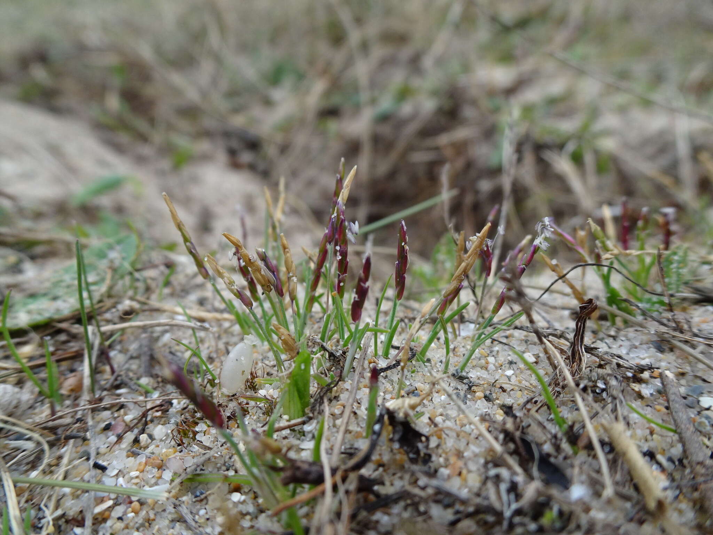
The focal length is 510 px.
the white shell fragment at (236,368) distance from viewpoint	79 millimeters
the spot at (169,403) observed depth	85 millimeters
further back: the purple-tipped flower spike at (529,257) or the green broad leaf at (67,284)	The green broad leaf
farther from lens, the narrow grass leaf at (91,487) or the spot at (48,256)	The spot at (48,256)
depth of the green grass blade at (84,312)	85 millimeters
